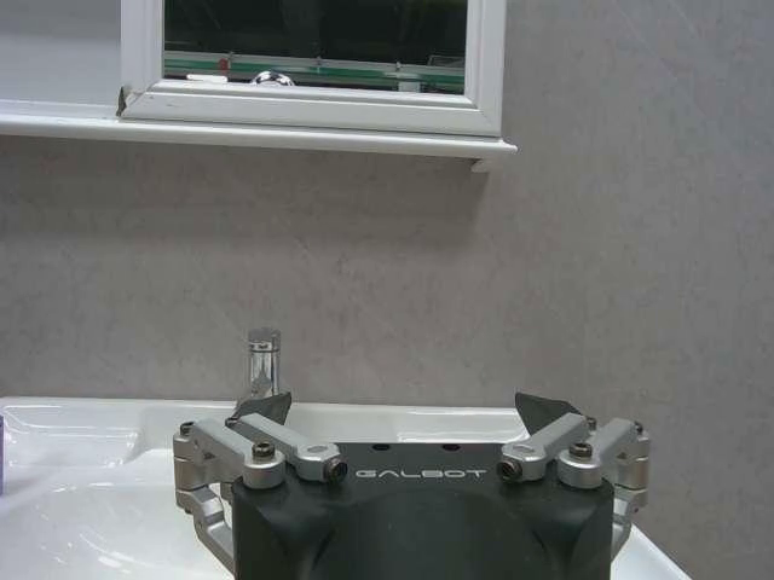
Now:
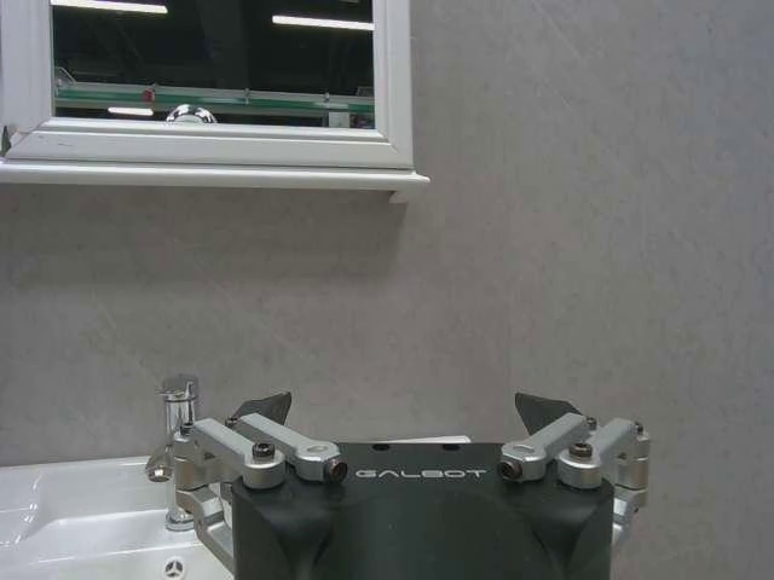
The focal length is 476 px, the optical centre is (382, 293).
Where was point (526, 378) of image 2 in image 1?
[599, 358]
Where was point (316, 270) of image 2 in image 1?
[394, 235]
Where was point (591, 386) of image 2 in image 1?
[669, 371]
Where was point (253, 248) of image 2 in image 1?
[335, 211]
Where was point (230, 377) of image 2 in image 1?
[307, 334]
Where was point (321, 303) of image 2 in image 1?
[397, 269]
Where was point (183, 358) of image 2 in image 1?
[265, 313]
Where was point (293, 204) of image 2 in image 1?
[375, 170]
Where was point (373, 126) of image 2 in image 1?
[460, 92]
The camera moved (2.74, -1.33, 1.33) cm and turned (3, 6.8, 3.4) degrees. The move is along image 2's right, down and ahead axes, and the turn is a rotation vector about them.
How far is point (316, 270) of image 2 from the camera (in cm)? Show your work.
In image 1: (394, 235)
Lens distortion: small
Corrected for the turn = (394, 235) rotated by (-3, -6.8, -3.4) degrees = (335, 261)
Parallax in x = 335 − 316 = 19 px
Pixels from centre = 335 − 382 = -47 px
Depth = (focal length × move right − pixels from centre × move ahead) / parallax = (476 × 2.74 − (-47) × 1.33) / 19 = (1304.24 − (-62.51)) / 19 = 1366.75 / 19 = 71.9 cm
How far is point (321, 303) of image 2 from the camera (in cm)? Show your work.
In image 1: (397, 269)
Lens distortion: small
Corrected for the turn = (397, 269) rotated by (-3, -6.8, -3.4) degrees = (340, 295)
Parallax in x = 340 − 321 = 19 px
Pixels from centre = 340 − 382 = -42 px
Depth = (focal length × move right − pixels from centre × move ahead) / parallax = (476 × 2.74 − (-42) × 1.33) / 19 = (1304.24 − (-55.86)) / 19 = 1360.1 / 19 = 71.6 cm
